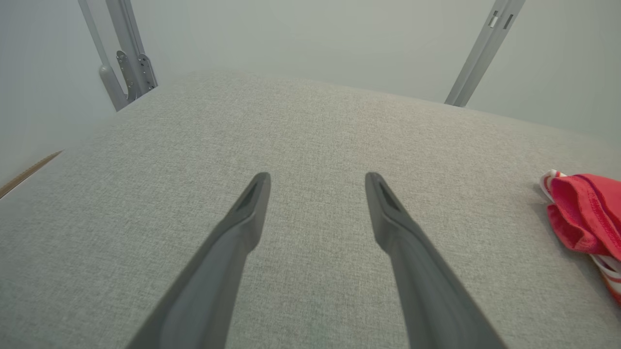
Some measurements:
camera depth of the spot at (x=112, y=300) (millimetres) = 144
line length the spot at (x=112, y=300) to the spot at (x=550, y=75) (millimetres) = 1004
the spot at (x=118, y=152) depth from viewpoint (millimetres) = 240
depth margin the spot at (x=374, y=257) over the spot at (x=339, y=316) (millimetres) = 28
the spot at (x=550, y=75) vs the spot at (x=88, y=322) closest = spot at (x=88, y=322)
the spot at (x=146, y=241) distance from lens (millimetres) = 172
